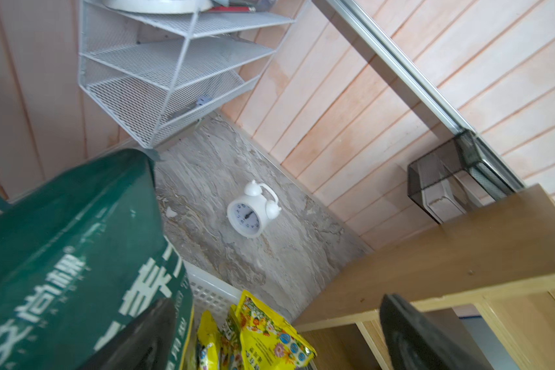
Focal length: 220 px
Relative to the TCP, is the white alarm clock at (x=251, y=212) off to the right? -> No
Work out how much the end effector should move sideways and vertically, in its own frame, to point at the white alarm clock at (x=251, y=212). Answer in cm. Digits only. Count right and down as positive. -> -5.3, 16.3
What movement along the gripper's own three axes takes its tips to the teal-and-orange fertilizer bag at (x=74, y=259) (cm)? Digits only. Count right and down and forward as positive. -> -9.7, -0.9, 1.4
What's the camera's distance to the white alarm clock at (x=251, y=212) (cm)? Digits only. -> 43.2
